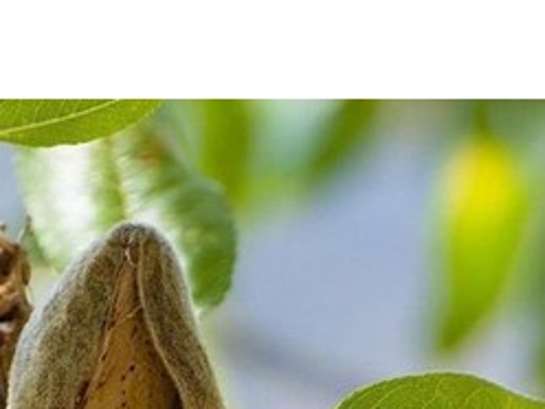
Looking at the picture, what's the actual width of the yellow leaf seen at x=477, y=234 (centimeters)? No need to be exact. ~2cm.
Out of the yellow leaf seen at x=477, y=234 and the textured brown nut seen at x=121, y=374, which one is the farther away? The yellow leaf.
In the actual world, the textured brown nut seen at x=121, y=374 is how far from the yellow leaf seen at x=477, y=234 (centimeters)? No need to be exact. ~24cm.
